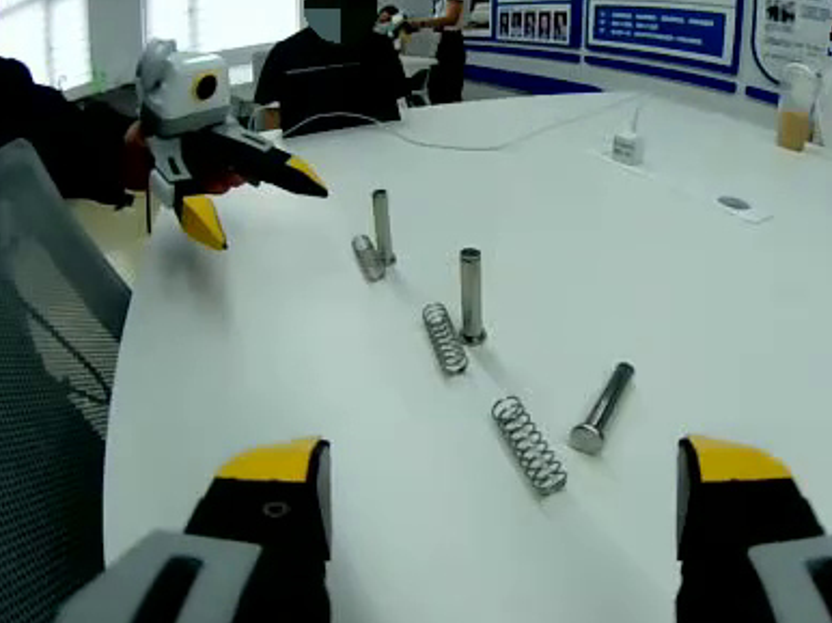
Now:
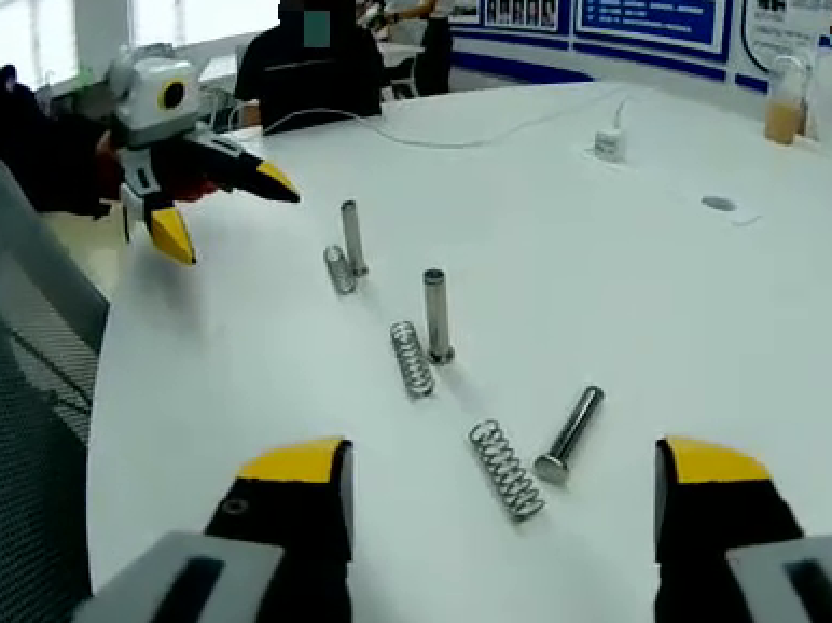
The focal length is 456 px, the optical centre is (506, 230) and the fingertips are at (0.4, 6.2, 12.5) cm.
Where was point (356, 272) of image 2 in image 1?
[385, 261]
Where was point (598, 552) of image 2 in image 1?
[620, 536]
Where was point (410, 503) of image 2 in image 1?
[439, 477]
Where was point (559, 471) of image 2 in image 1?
[595, 439]
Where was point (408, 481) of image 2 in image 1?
[437, 456]
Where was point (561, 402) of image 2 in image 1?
[594, 377]
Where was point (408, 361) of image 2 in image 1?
[441, 340]
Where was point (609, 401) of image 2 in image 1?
[637, 378]
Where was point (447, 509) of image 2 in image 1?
[476, 483]
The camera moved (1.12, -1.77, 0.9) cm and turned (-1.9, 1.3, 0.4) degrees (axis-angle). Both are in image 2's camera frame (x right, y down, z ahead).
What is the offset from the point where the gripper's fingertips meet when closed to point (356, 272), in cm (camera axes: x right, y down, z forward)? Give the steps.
Match in image 1: (385, 261)
Lens distortion: small
Corrected for the turn = (385, 261) rotated by (1.9, -1.3, -0.4) degrees = (374, 247)
Parallax in y = 247 − 272 = -25 px
Pixels from centre = 247 − 230 = 17 px
Depth = (focal length × move down − pixels from centre × move ahead) ÷ parallax = (456 × (-1.77) − 17 × 0.9) ÷ (-25) = (-807.12 − 15.3) ÷ (-25) = -822.42 ÷ (-25) = 32.9 cm
Right of the camera ≈ -11.2 cm
Down from the camera ≈ 3.2 cm
From the fingertips = (right, down, depth) − fingertips = (-11.2, 3.2, 32.9) − (0.4, 6.2, 12.5) = (-11.6, -3.0, 20.4) cm
If I closed now, would that point be between the fingertips? no
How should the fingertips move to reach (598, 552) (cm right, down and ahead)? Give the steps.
Match in image 1: (620, 536)
Lens distortion: too large to triangulate
Depth by eye ≈ 15.0 cm
Right of the camera ≈ 3.8 cm
Down from the camera ≈ 13.2 cm
From the fingertips = (right, down, depth) − fingertips = (3.8, 13.2, 15.0) − (0.4, 6.2, 12.5) = (3.4, 7.0, 2.5) cm
If I closed now, would that point be between the fingertips? no
